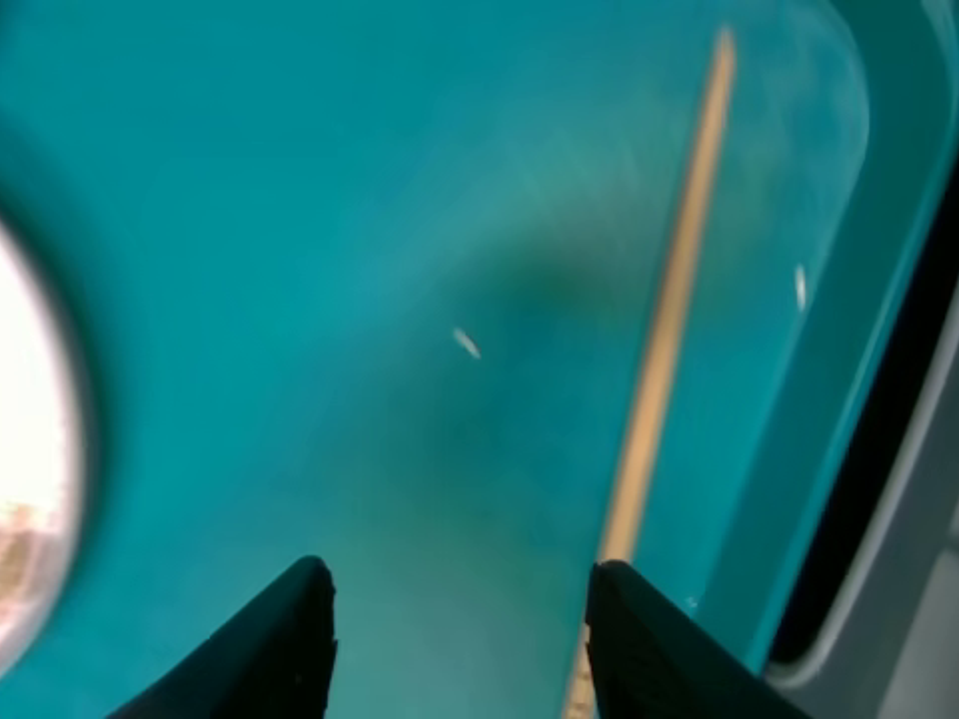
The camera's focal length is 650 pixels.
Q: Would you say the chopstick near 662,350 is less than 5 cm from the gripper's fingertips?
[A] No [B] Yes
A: A
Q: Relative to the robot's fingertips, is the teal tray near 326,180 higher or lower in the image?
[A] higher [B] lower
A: A
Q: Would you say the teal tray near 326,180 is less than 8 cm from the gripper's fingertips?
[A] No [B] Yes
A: A
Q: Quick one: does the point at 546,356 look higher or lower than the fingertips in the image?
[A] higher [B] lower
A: A
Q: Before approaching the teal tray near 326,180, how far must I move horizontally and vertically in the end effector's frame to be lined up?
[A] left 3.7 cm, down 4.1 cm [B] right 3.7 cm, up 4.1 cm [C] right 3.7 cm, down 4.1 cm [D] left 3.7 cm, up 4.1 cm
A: D
